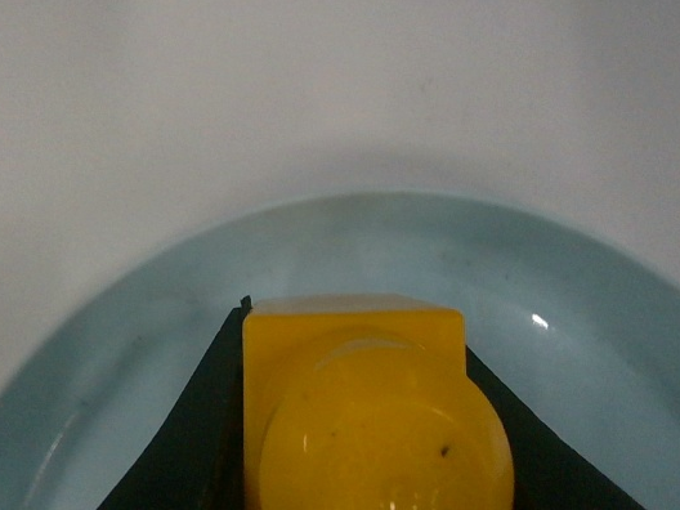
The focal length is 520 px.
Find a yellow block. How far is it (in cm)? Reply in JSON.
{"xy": [356, 401], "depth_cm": 6.0}
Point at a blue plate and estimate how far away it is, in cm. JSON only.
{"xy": [119, 331], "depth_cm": 11.3}
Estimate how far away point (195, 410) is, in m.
0.070
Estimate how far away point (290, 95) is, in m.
0.136
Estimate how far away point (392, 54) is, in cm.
13.9
